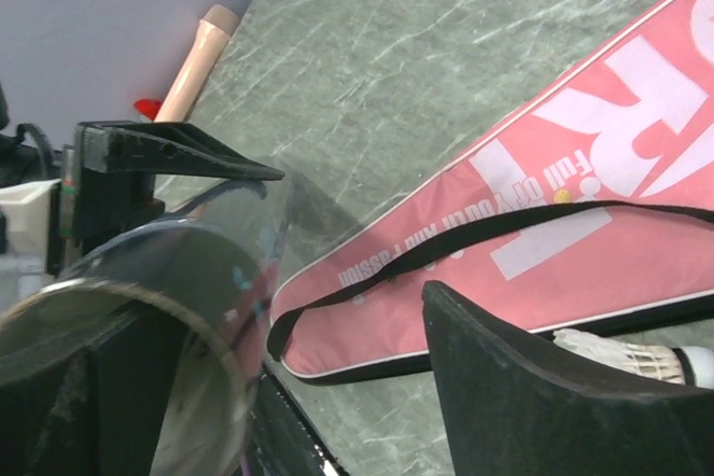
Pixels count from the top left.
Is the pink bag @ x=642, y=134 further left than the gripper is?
nope
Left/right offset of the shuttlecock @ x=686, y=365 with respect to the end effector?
right 222 mm
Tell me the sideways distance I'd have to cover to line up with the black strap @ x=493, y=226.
right 139 mm
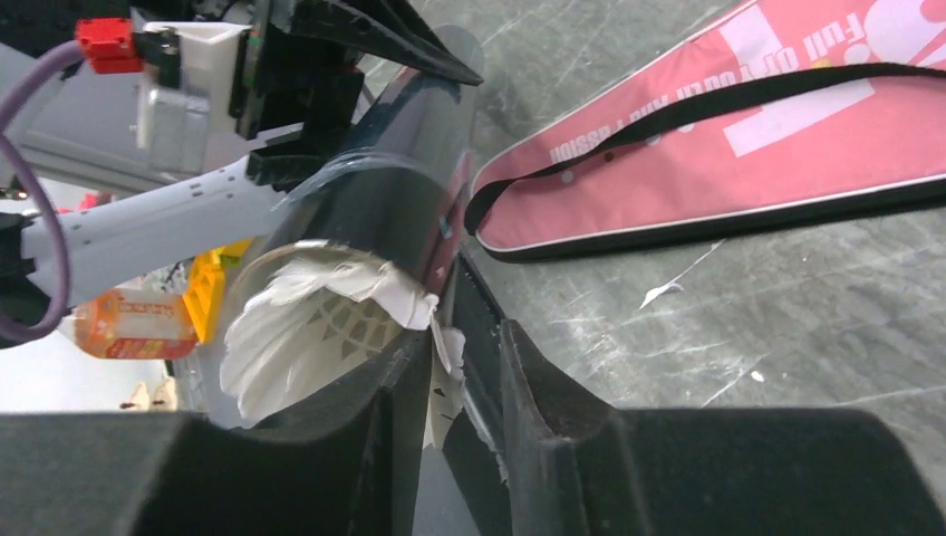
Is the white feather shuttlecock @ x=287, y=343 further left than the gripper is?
yep
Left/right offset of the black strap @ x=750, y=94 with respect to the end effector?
right 192 mm
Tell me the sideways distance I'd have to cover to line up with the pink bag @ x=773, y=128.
right 203 mm
